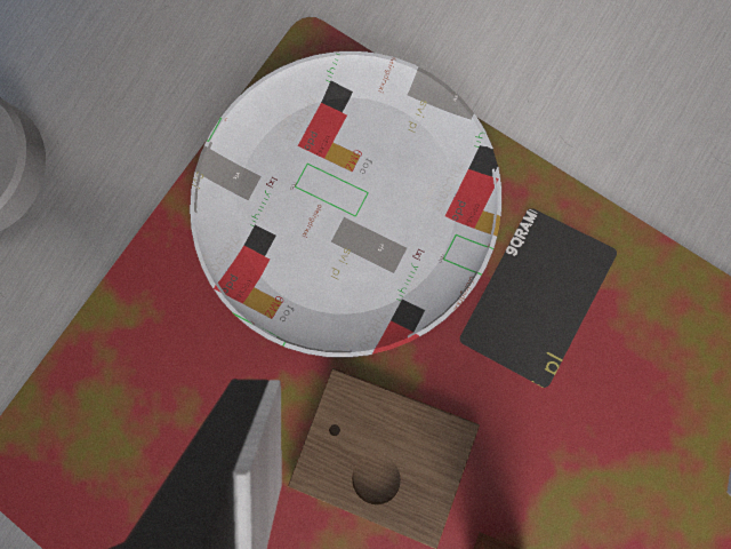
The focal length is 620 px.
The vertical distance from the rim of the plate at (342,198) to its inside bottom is 10 mm.
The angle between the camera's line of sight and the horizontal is 80°.
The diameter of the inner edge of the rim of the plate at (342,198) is 172 mm.
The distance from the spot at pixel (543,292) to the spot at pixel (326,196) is 134 mm.
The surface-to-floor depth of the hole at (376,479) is 6 mm.
